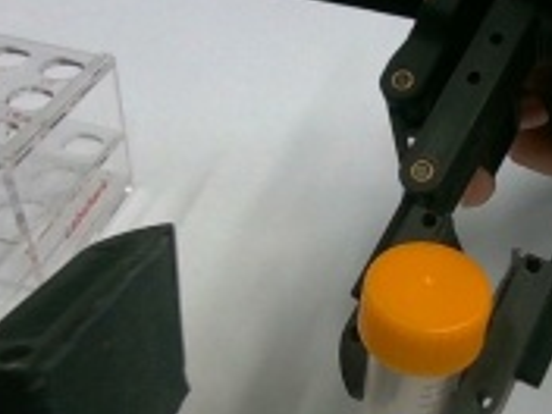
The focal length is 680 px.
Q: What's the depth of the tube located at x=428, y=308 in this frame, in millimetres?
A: 102 millimeters
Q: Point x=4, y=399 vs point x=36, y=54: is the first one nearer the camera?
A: yes
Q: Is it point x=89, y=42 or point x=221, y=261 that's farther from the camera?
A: point x=89, y=42
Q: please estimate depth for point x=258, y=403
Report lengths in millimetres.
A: 259 millimeters
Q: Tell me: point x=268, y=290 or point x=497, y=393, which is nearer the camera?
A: point x=497, y=393
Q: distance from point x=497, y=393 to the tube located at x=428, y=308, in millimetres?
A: 30 millimeters
